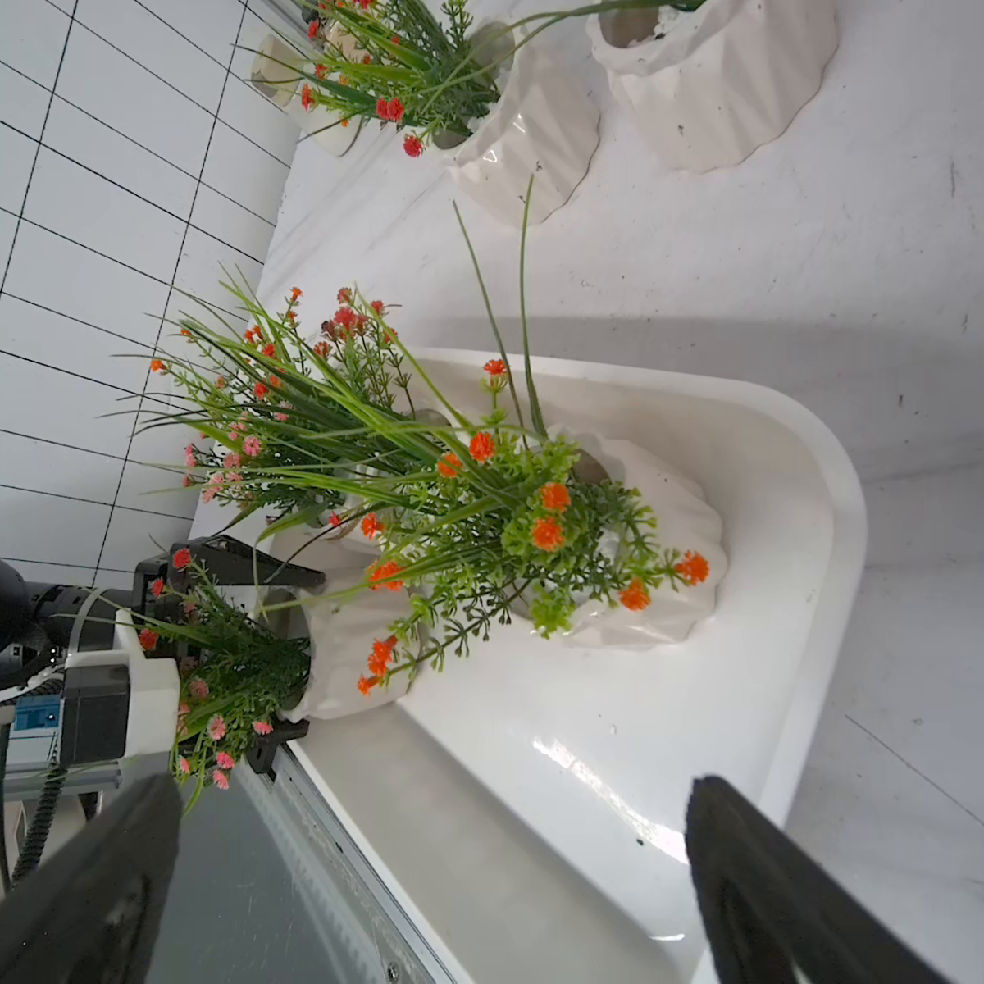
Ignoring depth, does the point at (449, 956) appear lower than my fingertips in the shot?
Yes.
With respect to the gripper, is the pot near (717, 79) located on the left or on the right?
It's right for the pot near (717, 79).
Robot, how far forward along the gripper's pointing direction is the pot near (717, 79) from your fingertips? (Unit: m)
Something like 0.236 m.
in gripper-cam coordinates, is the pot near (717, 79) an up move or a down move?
Up, in the image.
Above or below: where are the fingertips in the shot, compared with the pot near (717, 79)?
The fingertips appear below the pot near (717, 79) in the shot.
